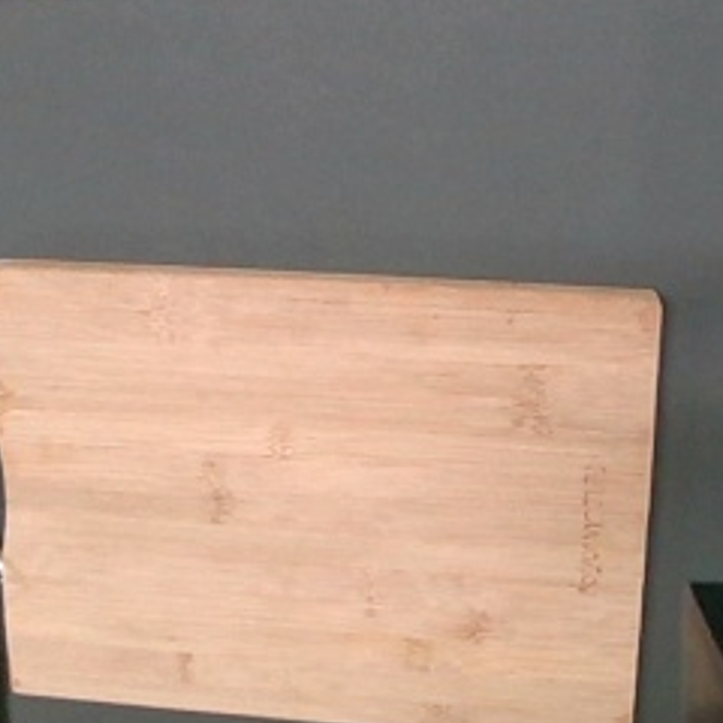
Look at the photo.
The breadth of the wooden cutting board located at column 308, row 495 is about 32.4 centimetres.
